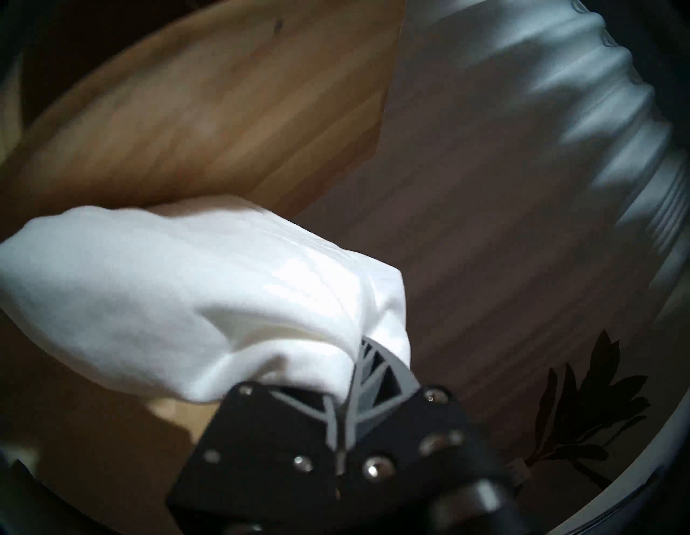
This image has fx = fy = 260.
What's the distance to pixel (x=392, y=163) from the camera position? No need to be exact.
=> 926 millimeters.
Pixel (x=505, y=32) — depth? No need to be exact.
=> 865 millimeters.
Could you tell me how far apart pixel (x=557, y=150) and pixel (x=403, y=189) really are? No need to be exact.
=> 652 millimeters.
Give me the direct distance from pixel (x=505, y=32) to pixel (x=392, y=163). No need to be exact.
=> 803 millimeters.
